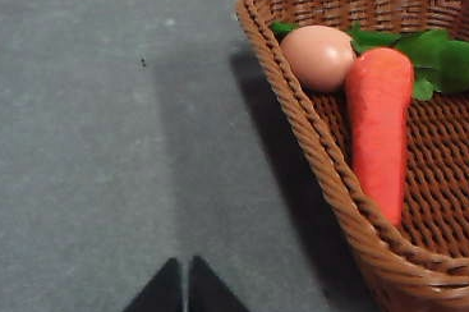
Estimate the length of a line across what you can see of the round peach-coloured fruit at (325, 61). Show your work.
Physical size ≈ 4.7 cm
Opposite edges: (307, 25), (338, 87)
Apparent size = sqrt((338 - 307)^2 + (87 - 25)^2) = 69 px
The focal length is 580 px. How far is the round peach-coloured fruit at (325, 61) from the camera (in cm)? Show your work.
Distance = focal length * physical size / apparent size = 580 * 4.7 / 69 = 39.5 cm
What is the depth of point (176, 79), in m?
0.453
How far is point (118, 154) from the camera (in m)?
0.370
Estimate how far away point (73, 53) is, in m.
0.500
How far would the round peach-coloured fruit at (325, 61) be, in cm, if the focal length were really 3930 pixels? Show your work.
Distance = focal length * physical size / apparent size = 3930 * 4.7 / 69 = 267.7 cm
